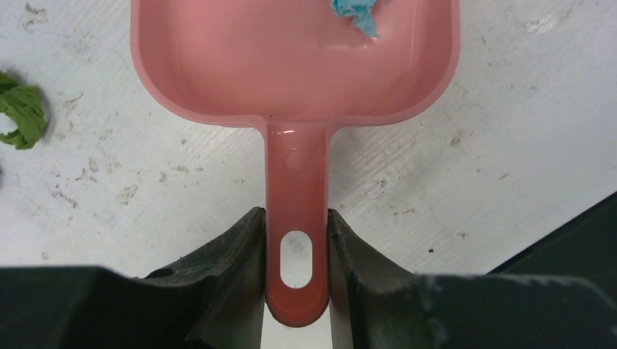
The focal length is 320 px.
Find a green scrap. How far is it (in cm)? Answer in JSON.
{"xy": [20, 98], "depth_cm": 20.9}
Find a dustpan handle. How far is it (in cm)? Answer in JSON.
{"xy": [296, 142], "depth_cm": 12.6}
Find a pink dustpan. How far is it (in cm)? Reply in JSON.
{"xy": [266, 65], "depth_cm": 16.4}
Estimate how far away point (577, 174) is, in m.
0.21
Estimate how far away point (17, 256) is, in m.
0.27
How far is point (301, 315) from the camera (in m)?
0.12
